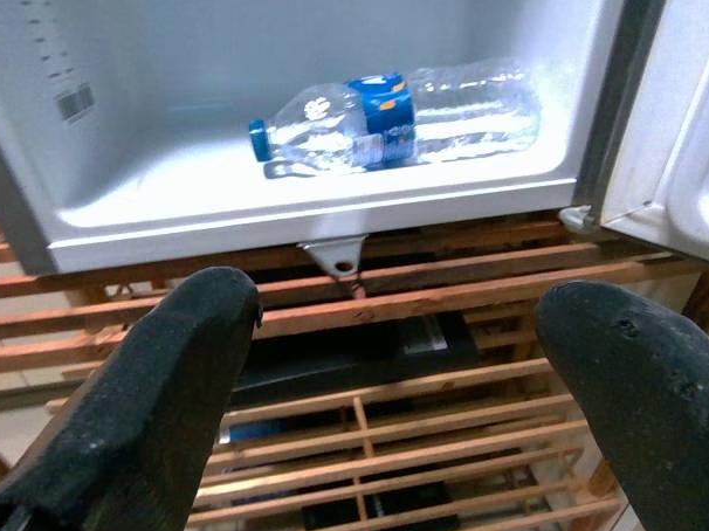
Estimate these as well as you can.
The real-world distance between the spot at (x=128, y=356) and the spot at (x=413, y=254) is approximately 288 millimetres.
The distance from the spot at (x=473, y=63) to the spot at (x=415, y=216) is 164 millimetres.
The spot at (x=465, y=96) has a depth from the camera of 380 millimetres.
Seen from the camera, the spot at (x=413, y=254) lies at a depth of 343 millimetres.
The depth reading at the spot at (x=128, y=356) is 65 millimetres.
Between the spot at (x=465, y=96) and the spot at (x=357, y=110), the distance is 103 millimetres.
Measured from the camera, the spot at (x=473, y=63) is 394 millimetres away.
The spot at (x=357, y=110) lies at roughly 334 millimetres from the camera.
